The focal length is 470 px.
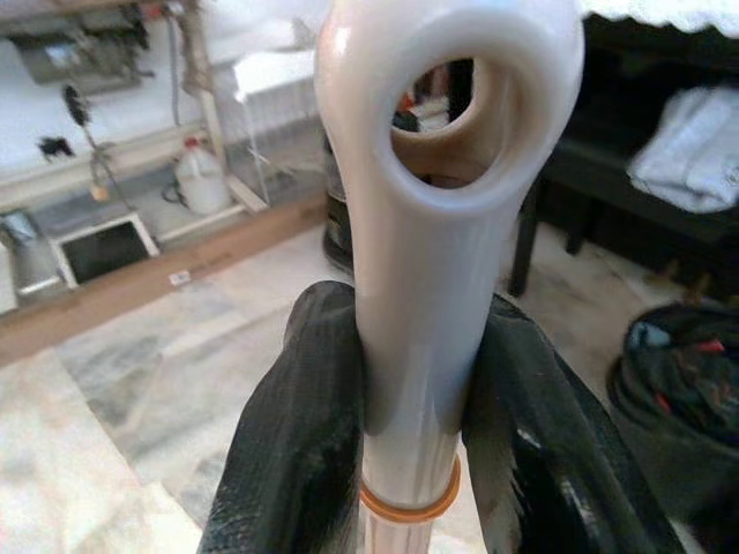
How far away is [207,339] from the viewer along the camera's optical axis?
3.753 feet

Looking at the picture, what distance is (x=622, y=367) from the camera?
0.746 m

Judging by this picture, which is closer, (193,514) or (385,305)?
(385,305)

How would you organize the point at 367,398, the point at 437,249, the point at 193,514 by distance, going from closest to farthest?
the point at 437,249
the point at 367,398
the point at 193,514

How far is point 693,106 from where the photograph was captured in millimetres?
759

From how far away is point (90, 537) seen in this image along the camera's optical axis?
815mm

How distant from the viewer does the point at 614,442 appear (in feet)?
0.199

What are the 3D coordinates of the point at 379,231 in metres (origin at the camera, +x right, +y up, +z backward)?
(0.001, 0.006, -0.062)

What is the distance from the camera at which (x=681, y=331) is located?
766 mm

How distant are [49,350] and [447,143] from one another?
1.363m

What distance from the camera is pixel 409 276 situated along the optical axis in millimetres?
63

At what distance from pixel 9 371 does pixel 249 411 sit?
1.353 metres

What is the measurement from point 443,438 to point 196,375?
3.533 ft

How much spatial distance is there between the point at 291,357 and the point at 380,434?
1.06 inches

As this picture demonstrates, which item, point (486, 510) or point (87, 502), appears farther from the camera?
point (87, 502)

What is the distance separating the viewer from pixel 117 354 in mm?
1124

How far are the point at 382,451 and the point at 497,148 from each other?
59mm

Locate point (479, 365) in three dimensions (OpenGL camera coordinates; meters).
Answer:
(0.017, -0.015, -0.077)

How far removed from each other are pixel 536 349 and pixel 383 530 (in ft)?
0.207

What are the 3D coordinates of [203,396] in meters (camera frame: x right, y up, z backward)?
(-0.372, -0.263, -1.019)

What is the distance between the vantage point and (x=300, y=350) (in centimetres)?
7.1

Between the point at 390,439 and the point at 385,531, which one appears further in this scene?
the point at 385,531

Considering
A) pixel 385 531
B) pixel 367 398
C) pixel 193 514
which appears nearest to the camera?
pixel 367 398
